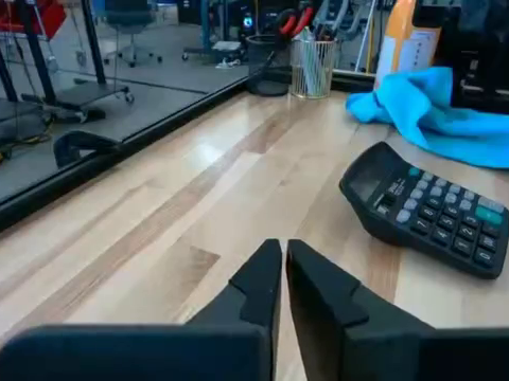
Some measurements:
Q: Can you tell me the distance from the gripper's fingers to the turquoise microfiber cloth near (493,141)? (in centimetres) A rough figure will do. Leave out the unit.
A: 43
